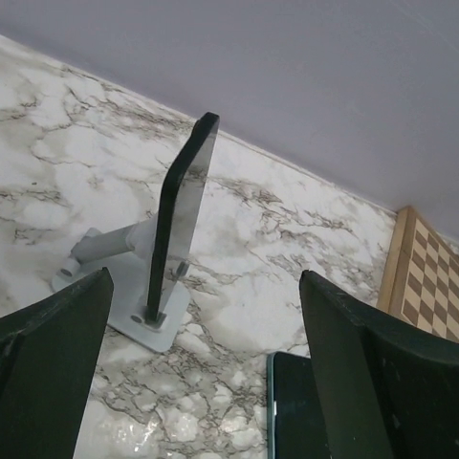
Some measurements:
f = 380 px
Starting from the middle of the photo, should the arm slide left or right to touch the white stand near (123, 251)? left
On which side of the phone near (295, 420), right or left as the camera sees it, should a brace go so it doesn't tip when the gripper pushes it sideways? right
